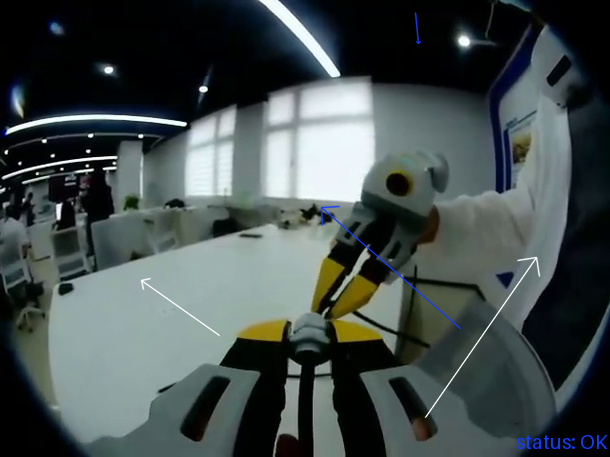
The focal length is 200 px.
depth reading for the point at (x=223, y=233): 159 centimetres.
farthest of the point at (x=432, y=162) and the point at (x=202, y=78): The point at (x=202, y=78).
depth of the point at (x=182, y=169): 367 centimetres.
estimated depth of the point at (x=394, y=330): 46 centimetres.
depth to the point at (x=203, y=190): 347 centimetres.
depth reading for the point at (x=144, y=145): 391 centimetres.
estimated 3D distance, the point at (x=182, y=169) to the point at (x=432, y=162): 470 centimetres.
